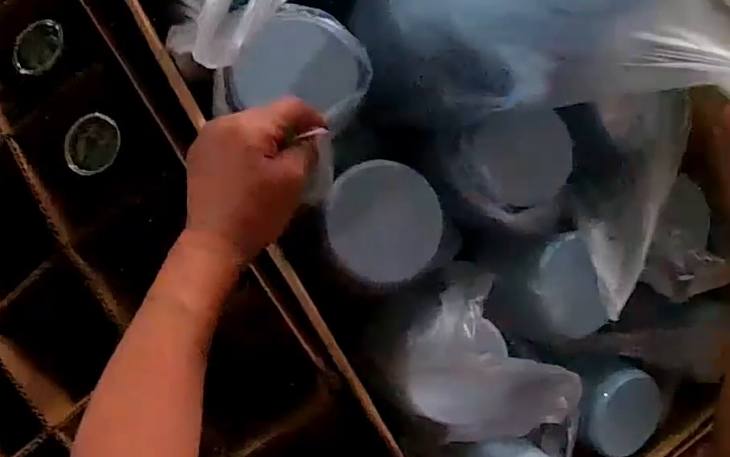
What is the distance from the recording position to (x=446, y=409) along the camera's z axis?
360 mm

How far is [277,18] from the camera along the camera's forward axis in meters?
0.34

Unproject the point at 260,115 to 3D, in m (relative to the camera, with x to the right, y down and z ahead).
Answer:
(-0.060, -0.068, 0.283)

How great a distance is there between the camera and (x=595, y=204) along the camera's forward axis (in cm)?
39.5

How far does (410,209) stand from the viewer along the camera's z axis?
35.7 cm

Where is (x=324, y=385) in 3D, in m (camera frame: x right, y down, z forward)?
(-0.032, 0.123, 0.377)

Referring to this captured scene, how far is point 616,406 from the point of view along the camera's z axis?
412mm

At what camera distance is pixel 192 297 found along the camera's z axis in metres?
0.26

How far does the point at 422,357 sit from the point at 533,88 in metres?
0.21

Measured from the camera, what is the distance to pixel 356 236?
1.166 feet

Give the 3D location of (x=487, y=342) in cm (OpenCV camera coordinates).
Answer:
(9.3, 8.5, 36.4)

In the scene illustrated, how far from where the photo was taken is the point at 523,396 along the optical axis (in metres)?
0.36

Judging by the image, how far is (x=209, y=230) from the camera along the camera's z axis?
10.74 inches
